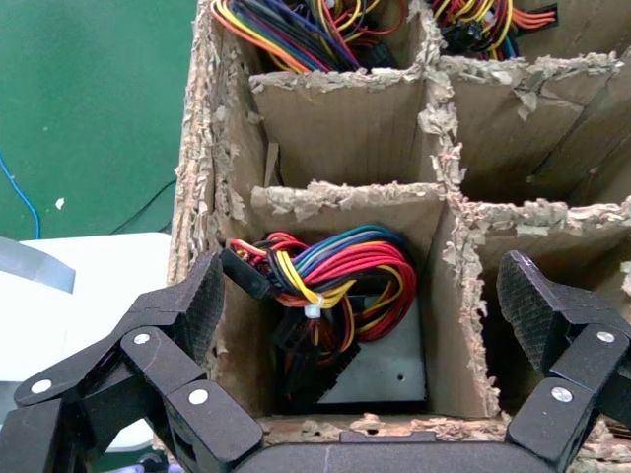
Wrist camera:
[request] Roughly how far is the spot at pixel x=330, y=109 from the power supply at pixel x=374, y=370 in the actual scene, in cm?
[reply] Approximately 15.9 cm.
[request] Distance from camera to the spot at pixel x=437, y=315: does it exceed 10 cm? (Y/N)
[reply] Y
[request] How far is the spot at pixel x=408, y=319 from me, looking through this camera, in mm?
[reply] 274 mm.
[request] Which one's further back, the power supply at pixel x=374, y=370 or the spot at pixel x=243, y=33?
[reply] The more distant is the power supply at pixel x=374, y=370.
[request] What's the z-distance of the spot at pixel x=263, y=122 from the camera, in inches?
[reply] Roughly 9.0 in.
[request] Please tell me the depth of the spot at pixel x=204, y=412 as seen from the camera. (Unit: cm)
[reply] Roughly 7.7 cm.
